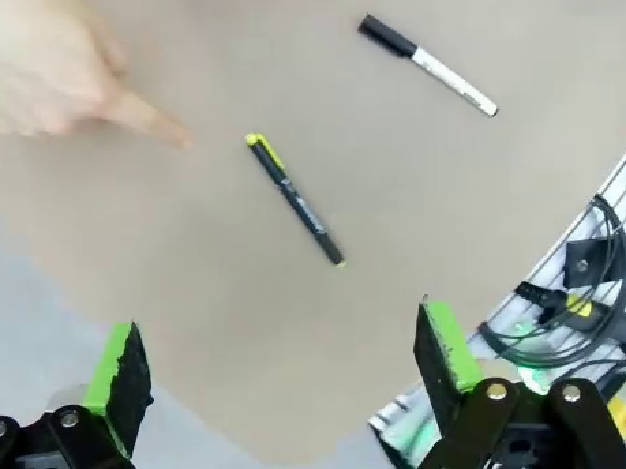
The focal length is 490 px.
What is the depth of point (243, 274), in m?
0.424
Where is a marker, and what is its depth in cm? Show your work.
Location: (255, 141)
Opposite edges: (251, 134), (344, 265)
Apparent size = sqrt((344 - 251)**2 + (265 - 134)**2) = 161 px
Physical size ~ 13.5 cm
Depth = focal length * physical size / apparent size = 490 * 13.5 / 161 = 41.1 cm
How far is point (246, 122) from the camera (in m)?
0.405
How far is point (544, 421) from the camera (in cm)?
8.6
